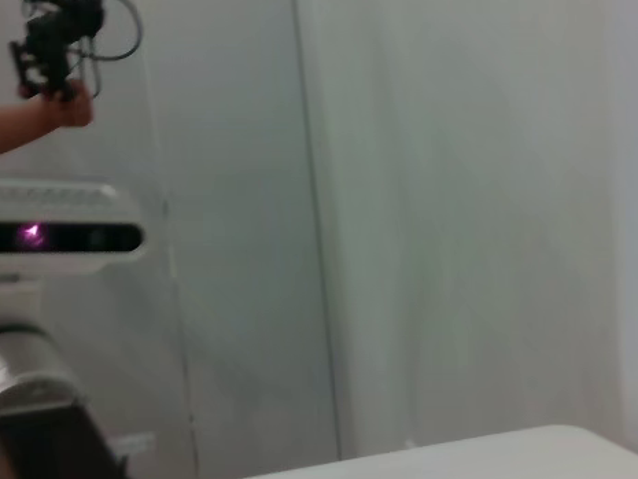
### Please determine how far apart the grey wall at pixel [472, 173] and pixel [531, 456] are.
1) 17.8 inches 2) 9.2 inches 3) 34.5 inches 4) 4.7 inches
1

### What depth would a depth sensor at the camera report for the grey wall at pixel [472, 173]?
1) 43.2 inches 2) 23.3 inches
1

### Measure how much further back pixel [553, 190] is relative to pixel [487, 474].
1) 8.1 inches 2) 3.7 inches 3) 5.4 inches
1

